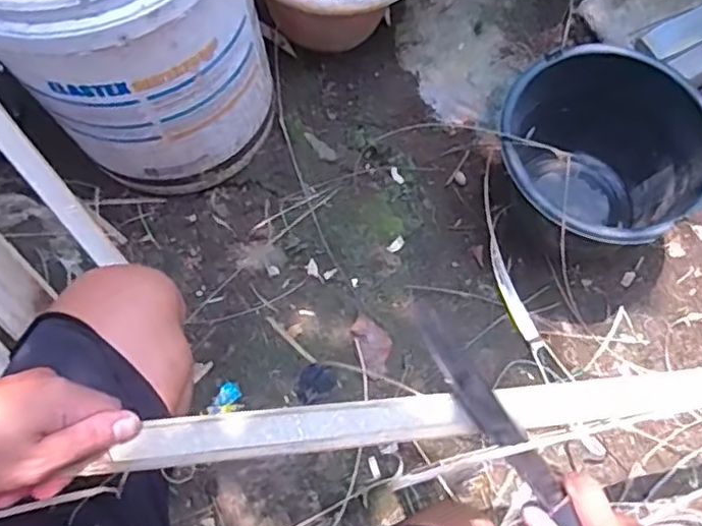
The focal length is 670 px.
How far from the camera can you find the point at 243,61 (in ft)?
2.662

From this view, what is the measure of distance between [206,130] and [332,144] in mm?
211

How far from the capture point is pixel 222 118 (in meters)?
0.834

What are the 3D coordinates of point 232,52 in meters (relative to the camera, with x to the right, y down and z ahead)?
(-0.131, -0.238, 0.782)

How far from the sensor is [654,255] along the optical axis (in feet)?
3.167

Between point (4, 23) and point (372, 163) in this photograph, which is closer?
point (4, 23)

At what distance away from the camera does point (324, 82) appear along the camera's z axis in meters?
1.017

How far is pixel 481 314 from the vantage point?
0.929 meters

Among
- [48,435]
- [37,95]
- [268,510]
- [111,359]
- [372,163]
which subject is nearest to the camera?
[48,435]

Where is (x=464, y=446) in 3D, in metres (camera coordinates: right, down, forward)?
(0.146, 0.237, 0.849)

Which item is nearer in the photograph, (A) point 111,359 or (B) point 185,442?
(B) point 185,442

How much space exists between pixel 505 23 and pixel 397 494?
0.735 meters

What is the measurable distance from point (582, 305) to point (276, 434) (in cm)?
60.5

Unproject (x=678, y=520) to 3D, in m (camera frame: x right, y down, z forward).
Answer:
(0.417, 0.329, 0.808)

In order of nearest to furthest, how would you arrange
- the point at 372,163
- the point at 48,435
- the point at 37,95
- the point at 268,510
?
the point at 48,435, the point at 37,95, the point at 268,510, the point at 372,163

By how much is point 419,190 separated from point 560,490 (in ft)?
1.907

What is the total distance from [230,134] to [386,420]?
1.640ft

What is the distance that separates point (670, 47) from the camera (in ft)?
3.205

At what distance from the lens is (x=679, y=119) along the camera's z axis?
849 millimetres

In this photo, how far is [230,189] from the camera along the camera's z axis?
0.961 metres

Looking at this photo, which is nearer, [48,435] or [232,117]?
[48,435]

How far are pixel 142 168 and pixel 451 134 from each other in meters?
0.452

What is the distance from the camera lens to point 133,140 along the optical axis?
32.28 inches
